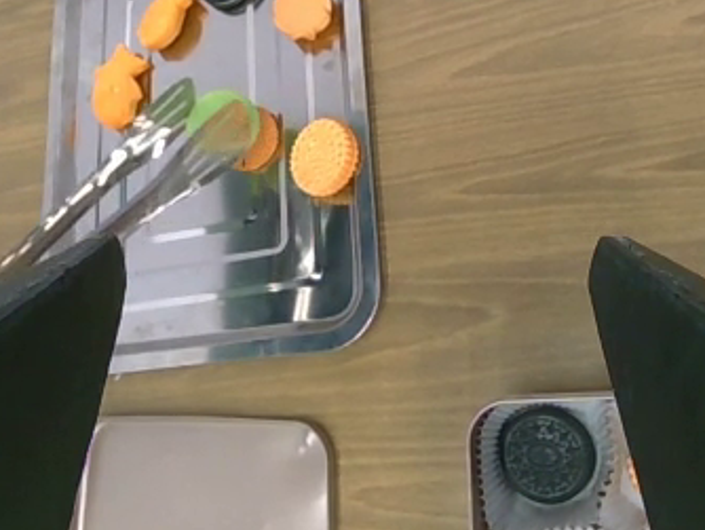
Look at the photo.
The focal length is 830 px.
Prompt: Estimate how far from the lens point [528, 499] is. Tell me briefly.
Response: Point [528, 499] is at a depth of 0.426 m.

Prompt: By what amount is point [617, 150] deeper than point [7, 336]? Tell me briefly.
Response: Taking point [7, 336] as the reference, point [617, 150] is farther away by 0.348 m.

Prompt: quick check: point [703, 24] or point [277, 131] closer to cam? Tell me briefly.
Response: In the comparison between point [703, 24] and point [277, 131], the closer to the camera is point [703, 24].

